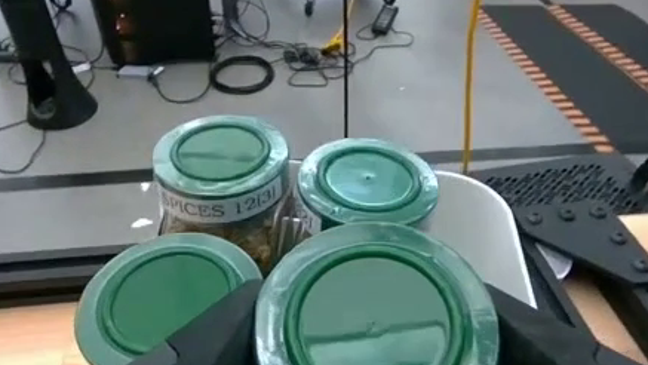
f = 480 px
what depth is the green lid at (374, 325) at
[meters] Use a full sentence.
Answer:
Looking through the camera, the green lid at (374, 325) is about 0.085 m away.
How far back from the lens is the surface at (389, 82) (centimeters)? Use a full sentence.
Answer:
The distance from the camera to the surface at (389, 82) is 223.1 cm.
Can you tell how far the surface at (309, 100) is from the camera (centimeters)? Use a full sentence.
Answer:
The surface at (309, 100) lies at roughly 206.8 cm from the camera.
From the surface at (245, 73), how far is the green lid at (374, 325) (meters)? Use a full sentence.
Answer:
The estimated distance from the green lid at (374, 325) to the surface at (245, 73) is 2.198 m.
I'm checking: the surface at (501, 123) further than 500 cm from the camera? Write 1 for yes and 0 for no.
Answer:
0
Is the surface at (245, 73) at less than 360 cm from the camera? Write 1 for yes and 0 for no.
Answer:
1
